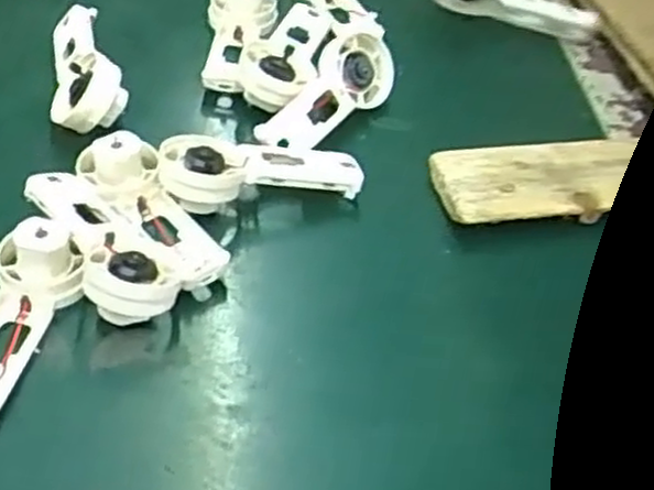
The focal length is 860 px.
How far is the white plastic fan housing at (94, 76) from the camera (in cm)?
44.3
